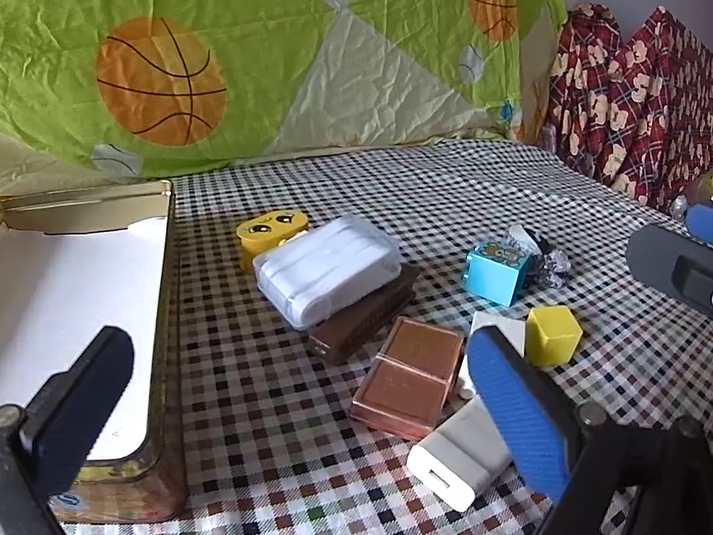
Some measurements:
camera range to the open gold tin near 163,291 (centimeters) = 20.4
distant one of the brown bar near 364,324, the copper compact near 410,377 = brown bar
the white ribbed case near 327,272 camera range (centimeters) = 22.7
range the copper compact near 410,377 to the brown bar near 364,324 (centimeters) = 4.6
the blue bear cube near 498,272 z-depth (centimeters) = 25.4
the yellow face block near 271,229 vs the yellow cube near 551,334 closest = yellow cube
